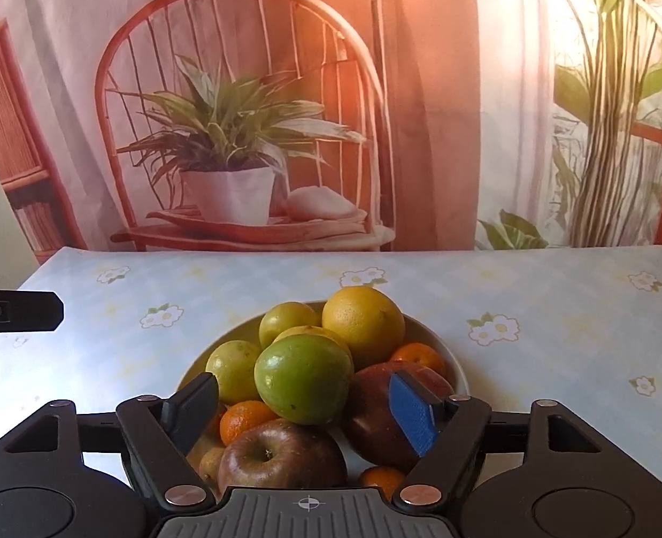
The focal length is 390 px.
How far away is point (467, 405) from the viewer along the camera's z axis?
0.294 feet

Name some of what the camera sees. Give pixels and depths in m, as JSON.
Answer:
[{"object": "green apple", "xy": [304, 379], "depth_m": 0.184}, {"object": "fruit bowl", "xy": [451, 366], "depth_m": 0.245}]

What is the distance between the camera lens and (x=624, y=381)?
235mm

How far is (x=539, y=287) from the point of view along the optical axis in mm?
339

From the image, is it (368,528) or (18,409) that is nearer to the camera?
(368,528)

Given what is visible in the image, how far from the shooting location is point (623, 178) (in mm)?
403

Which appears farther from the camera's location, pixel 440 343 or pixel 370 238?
pixel 370 238

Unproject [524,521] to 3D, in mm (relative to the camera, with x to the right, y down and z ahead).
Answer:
(30, 38, 47)

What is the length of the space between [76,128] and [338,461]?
584mm

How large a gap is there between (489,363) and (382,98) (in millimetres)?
299

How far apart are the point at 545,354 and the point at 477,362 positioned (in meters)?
0.06

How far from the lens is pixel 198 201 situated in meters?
0.54

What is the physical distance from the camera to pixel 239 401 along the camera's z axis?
0.801 ft

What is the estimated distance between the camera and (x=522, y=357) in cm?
27.5

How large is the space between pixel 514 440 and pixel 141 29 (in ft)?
1.75

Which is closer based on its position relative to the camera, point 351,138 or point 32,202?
point 351,138

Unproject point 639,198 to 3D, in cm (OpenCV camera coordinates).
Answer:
(40.4, -9.5, 40.3)

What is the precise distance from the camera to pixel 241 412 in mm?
227
